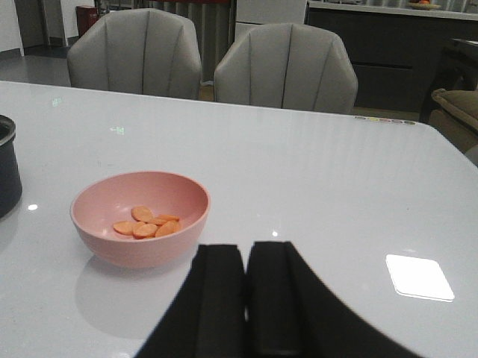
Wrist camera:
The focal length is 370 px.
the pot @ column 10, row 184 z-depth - 42.8 centimetres
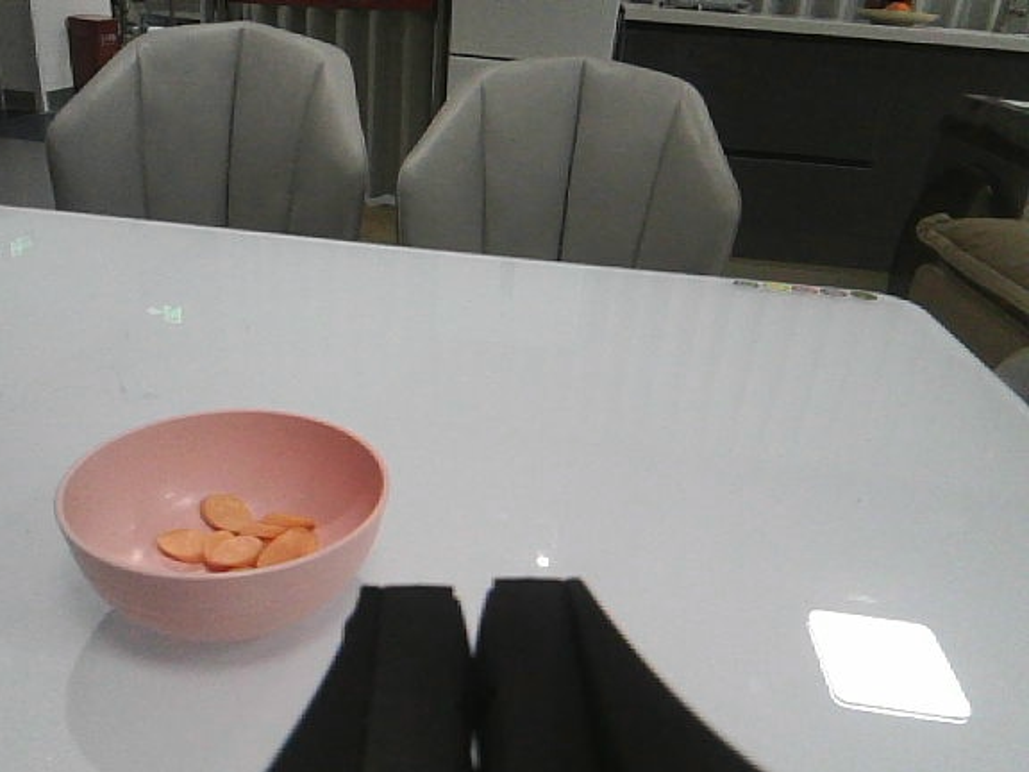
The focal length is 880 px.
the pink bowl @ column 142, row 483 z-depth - 39.6 centimetres
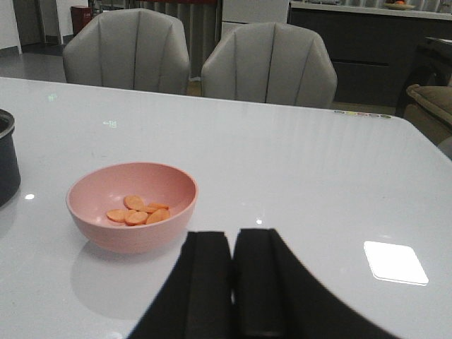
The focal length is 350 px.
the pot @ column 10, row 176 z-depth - 43.1 centimetres
